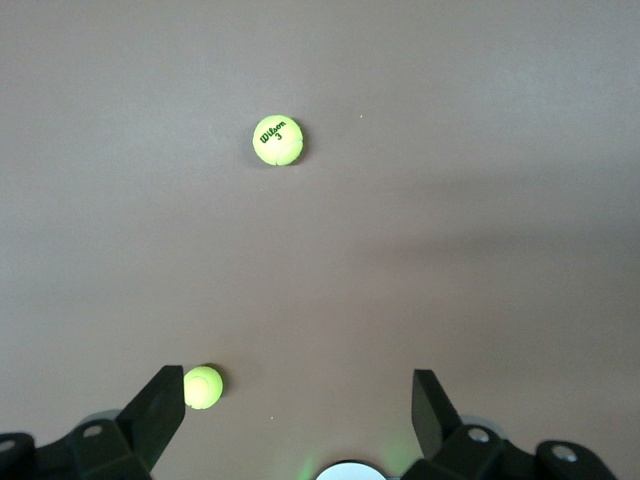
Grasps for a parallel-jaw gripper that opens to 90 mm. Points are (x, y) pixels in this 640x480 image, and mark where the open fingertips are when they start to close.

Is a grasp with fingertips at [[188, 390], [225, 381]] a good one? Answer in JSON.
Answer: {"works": true}

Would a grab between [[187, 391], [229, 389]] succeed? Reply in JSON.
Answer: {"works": true}

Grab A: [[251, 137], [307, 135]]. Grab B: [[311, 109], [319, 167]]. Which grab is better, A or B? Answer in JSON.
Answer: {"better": "A", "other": "misses"}

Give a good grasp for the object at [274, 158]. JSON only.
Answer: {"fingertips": [[277, 171], [281, 108]]}

